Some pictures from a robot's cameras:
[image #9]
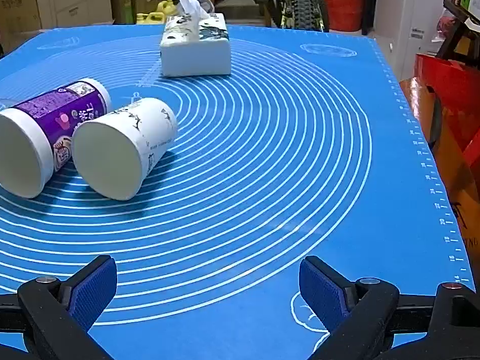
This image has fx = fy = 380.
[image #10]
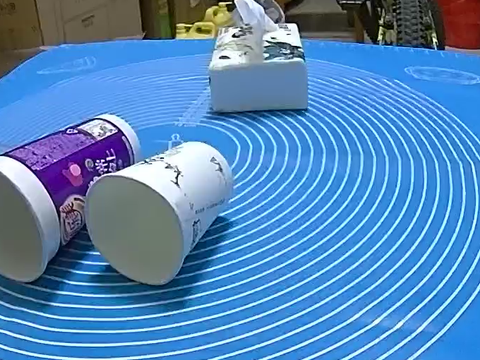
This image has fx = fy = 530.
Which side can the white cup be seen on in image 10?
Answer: left
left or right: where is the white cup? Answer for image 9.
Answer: left
